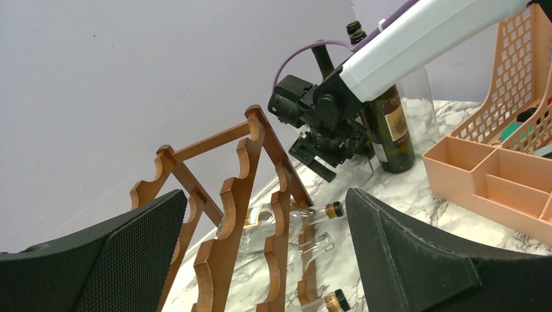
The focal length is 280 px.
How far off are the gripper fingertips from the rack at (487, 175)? My estimate: 41.2 centimetres.
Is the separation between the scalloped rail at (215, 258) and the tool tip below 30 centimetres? yes
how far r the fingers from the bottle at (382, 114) 43.2 centimetres in a straight line.
